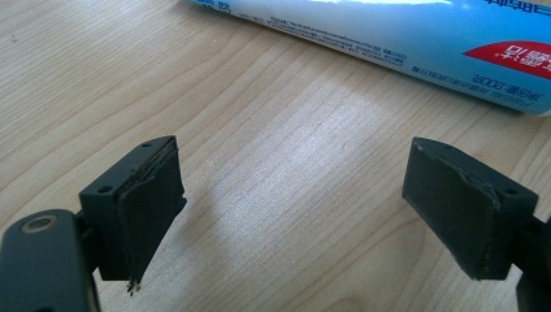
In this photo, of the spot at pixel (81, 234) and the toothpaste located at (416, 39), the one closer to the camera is the spot at pixel (81, 234).
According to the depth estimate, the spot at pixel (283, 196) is 11.7 cm from the camera.
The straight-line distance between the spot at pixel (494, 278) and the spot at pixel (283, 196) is 7.1 cm.
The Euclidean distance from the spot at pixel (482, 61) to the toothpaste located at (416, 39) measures 2.6 cm.
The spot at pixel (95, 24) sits 15.8 cm from the camera.
